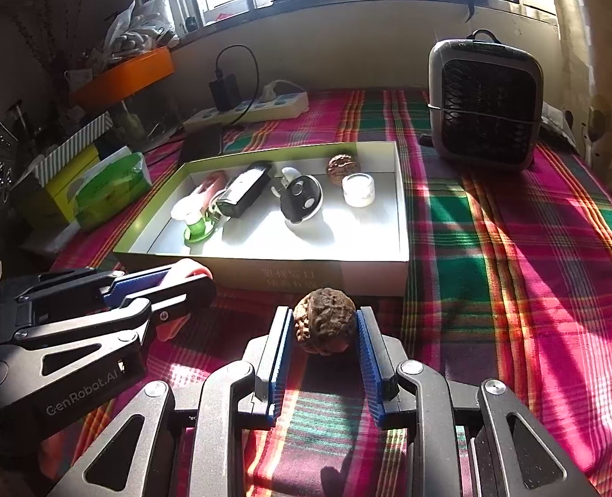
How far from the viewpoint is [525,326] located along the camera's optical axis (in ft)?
0.43

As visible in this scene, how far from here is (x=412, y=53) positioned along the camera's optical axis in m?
0.42

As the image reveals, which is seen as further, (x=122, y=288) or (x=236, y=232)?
(x=236, y=232)

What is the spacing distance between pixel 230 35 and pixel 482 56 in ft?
1.77

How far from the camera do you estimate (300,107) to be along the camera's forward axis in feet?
1.44

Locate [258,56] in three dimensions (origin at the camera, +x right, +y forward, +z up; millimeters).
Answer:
(-109, 499, 416)

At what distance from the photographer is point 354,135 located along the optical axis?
0.34 m

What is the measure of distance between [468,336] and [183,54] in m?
0.76

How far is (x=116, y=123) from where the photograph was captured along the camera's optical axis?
47.8 cm

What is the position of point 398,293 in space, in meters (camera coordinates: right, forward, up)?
(0.057, 0.164, -0.028)

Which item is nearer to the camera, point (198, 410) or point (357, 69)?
point (198, 410)

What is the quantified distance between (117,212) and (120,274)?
0.873 feet

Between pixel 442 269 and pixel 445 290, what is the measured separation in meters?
0.02

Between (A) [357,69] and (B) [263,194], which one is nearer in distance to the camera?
(B) [263,194]

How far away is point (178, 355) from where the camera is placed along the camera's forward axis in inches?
6.70

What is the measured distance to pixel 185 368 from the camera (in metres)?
0.16

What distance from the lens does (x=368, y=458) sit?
0.11m

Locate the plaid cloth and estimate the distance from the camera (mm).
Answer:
[527, 258], 161 mm

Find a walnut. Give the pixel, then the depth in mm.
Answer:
(324, 326), 106 mm
